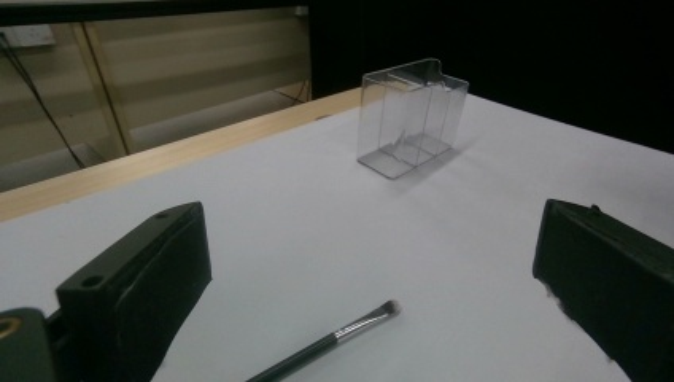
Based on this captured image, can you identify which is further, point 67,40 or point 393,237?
point 67,40

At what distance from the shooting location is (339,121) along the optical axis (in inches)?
19.45

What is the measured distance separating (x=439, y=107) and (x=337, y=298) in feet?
0.770

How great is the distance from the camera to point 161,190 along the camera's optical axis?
0.344 metres

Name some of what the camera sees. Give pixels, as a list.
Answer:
- clear plastic organiser (412, 116)

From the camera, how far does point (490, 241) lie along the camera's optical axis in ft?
1.002

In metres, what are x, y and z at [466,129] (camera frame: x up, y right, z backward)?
(0.089, 0.185, -0.494)

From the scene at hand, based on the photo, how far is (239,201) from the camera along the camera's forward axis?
334 millimetres

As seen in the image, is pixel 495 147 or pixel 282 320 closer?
pixel 282 320

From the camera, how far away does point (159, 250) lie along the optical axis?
66 mm

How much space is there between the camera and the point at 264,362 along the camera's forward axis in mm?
208

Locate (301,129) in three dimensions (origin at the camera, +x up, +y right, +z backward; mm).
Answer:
(83, -49, -466)

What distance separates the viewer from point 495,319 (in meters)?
0.240

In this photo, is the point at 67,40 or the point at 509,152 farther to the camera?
the point at 67,40

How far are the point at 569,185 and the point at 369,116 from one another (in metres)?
0.240

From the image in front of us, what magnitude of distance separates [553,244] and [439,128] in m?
0.329

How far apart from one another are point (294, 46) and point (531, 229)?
165.0 centimetres

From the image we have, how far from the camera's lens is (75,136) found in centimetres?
124.1
